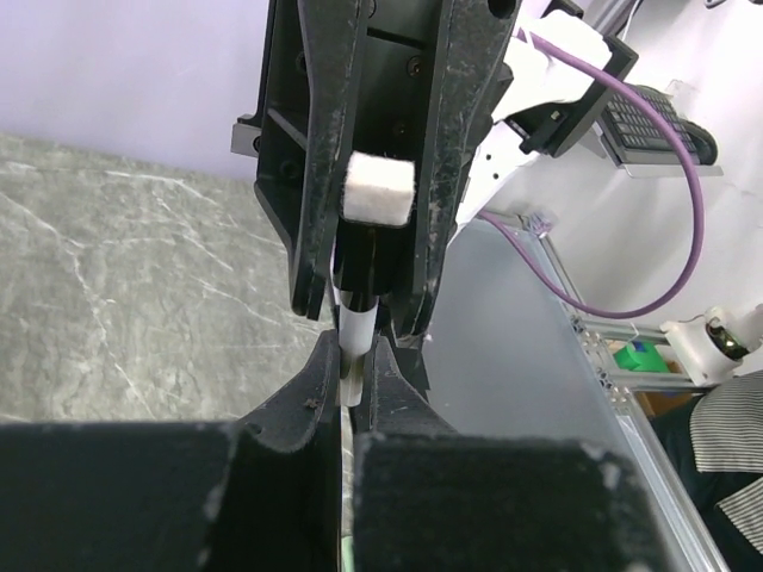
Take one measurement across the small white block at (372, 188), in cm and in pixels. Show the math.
Physical size ~ 1.3 cm
Edges: (345, 184), (414, 196)
Apparent size = sqrt((414 - 345)**2 + (196 - 184)**2) = 70 px
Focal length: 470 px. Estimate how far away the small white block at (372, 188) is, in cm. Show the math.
Depth = focal length * physical size / apparent size = 470 * 1.3 / 70 = 8.7 cm
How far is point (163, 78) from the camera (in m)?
0.627
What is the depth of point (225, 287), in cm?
62.0
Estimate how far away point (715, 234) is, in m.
1.376
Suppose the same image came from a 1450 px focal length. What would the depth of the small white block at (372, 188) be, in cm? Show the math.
Depth = focal length * physical size / apparent size = 1450 * 1.3 / 70 = 26.9 cm
